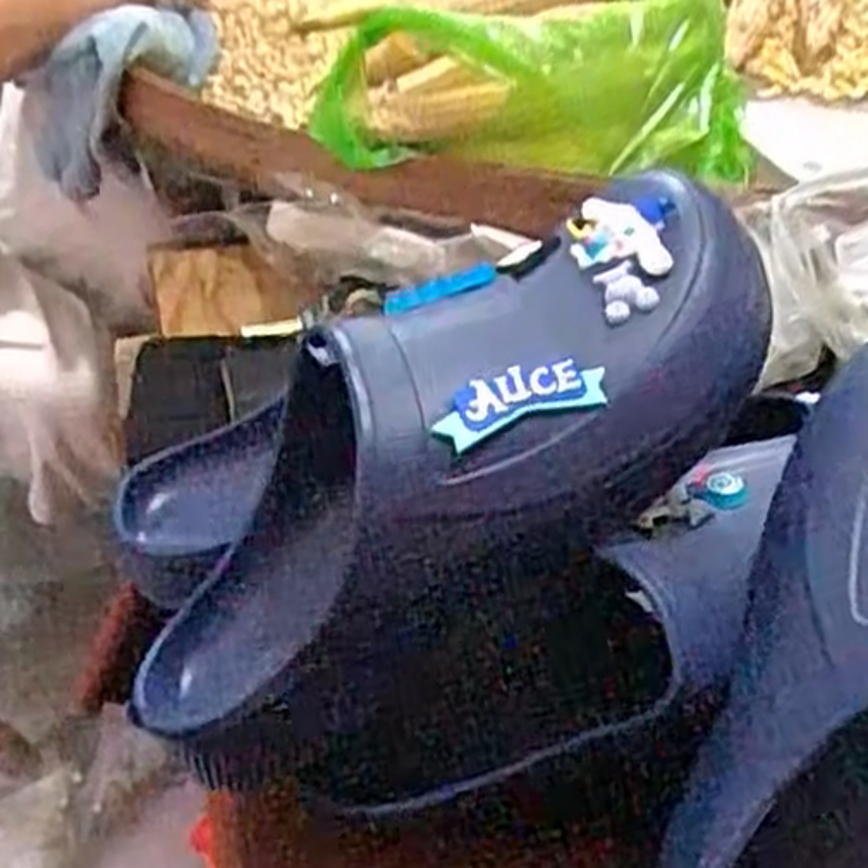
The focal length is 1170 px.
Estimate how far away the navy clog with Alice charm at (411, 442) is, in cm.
43.9
